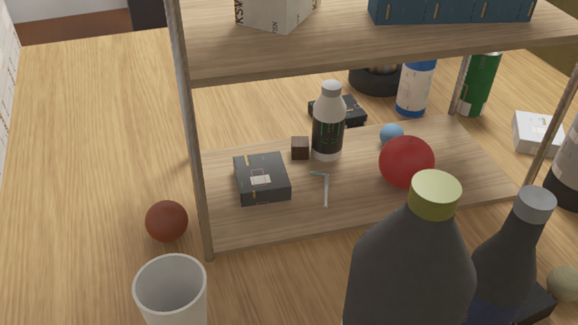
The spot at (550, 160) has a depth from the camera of 0.798 m.
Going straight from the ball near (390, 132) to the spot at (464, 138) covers 0.145 m.
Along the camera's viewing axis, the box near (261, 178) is 0.697 m out.
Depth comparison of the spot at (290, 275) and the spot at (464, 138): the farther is the spot at (464, 138).
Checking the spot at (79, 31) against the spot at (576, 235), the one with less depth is the spot at (576, 235).
